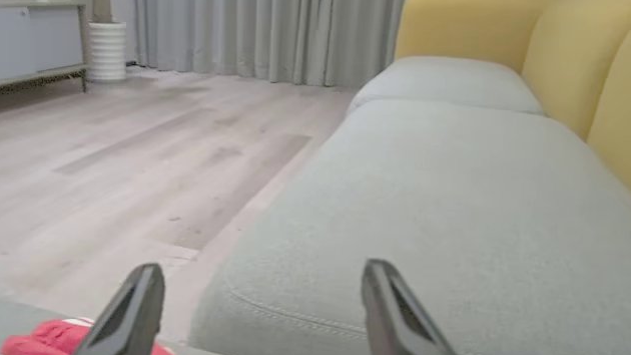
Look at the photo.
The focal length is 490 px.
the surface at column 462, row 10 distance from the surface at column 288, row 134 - 0.99 meters
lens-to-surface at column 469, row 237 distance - 0.58 meters
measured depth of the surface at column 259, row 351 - 0.46 meters
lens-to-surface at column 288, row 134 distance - 2.30 meters
